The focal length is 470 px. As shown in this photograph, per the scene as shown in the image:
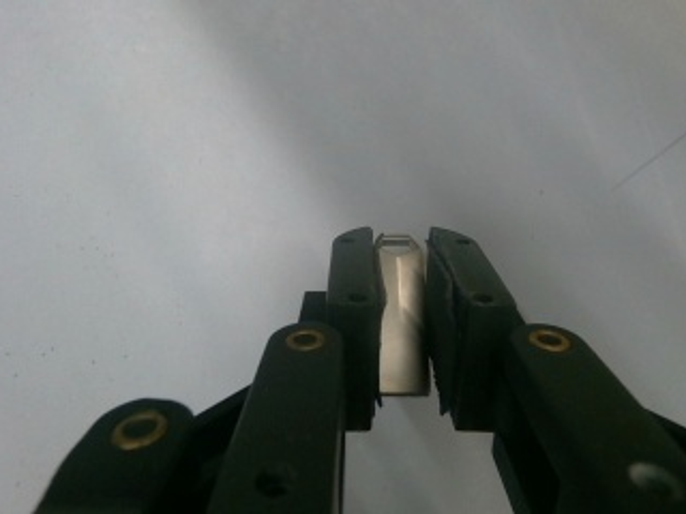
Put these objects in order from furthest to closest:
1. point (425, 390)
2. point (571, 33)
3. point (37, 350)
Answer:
point (571, 33) → point (37, 350) → point (425, 390)

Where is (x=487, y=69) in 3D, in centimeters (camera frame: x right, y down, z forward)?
(4.5, -5.8, 14.1)

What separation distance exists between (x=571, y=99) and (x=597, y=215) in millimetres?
38

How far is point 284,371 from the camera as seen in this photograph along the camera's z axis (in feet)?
0.211

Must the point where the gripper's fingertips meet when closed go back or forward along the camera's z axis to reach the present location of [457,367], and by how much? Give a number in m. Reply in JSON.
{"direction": "back", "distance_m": 0.035}

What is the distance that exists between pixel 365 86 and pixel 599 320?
9.4 centimetres

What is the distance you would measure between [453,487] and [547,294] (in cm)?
5.3

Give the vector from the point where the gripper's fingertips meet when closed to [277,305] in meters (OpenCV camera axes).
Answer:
(-0.031, 0.006, 0.011)

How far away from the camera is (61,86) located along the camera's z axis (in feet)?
0.479

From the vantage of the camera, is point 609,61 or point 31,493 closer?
point 31,493

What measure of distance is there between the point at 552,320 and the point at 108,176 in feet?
0.421

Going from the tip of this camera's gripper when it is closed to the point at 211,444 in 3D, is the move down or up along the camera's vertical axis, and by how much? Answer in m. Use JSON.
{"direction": "down", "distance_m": 0.019}

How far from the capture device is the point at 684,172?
12.8cm

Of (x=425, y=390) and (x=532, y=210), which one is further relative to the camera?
(x=532, y=210)

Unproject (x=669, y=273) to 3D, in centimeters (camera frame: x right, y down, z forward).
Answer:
(8.7, 0.4, 11.9)

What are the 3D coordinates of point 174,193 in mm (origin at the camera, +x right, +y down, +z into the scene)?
(-47, -18, 133)

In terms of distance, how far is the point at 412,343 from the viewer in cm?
9.3

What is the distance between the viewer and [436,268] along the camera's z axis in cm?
9.0

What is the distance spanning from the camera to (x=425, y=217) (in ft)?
0.419

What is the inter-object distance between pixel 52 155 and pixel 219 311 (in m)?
0.070

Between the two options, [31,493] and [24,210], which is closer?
[31,493]

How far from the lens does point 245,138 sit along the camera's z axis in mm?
138

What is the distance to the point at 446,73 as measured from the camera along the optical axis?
0.464 feet

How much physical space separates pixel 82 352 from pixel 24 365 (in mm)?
15

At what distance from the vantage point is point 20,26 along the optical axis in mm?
154

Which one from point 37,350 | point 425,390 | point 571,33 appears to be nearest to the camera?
point 425,390

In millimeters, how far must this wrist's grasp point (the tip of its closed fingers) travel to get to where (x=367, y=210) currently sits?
27
